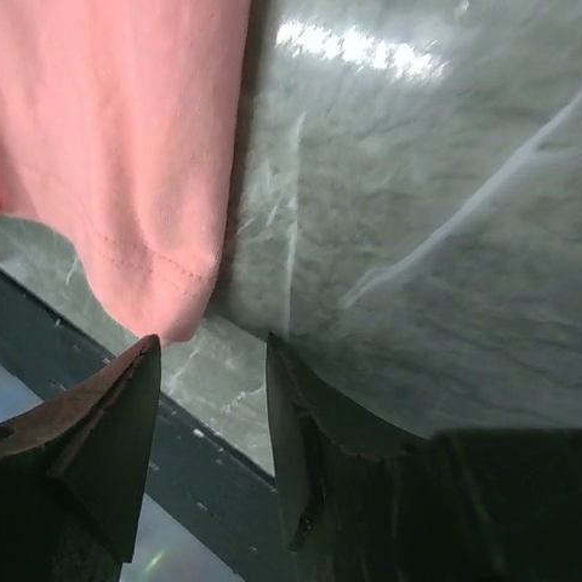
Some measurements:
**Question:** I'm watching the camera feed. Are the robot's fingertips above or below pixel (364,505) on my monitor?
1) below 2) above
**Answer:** 2

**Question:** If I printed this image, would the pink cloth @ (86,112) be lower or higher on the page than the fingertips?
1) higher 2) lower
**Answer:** 1

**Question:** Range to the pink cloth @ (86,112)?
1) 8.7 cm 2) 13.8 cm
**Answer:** 2

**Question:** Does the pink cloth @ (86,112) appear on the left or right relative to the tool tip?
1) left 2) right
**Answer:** 1

